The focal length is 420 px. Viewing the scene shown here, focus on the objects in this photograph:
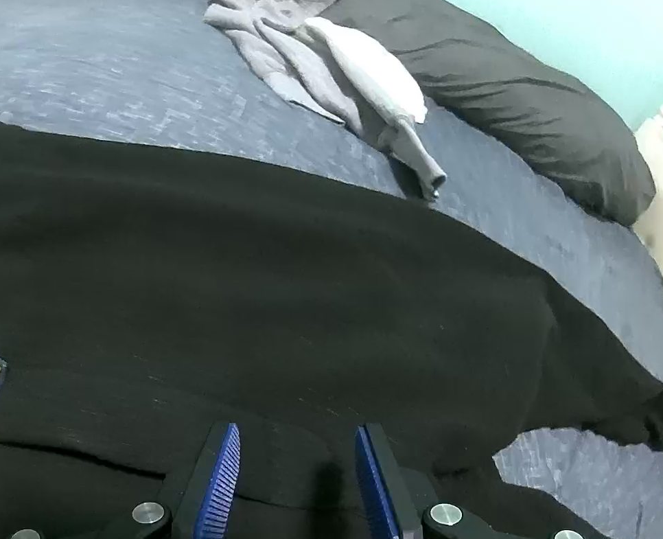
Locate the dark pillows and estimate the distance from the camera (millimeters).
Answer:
(500, 79), 764 millimeters

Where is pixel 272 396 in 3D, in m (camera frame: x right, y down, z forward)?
(-0.023, 0.049, 0.158)

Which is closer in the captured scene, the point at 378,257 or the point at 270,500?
the point at 270,500

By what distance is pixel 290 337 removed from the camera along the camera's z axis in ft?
0.583

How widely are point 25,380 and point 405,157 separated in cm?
37.8

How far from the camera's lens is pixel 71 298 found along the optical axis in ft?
0.462

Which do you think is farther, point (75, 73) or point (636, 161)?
point (636, 161)

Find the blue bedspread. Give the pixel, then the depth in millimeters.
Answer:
[33, 58], 261 millimeters

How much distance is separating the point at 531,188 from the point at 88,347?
808mm

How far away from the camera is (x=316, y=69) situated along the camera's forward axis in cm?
46.2

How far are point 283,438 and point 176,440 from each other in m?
0.041

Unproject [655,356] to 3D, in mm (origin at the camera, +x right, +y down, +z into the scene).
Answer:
(613, 138, 603)

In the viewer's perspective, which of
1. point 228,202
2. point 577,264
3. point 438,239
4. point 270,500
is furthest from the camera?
point 577,264

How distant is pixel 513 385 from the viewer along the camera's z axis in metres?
0.226

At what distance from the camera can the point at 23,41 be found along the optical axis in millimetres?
273

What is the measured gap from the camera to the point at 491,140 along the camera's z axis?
820 mm

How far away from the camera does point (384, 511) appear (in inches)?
3.03

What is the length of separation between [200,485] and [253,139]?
28.7 cm

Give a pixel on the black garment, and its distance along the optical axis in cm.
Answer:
(226, 292), 17.6 cm

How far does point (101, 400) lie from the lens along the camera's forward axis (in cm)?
12.1
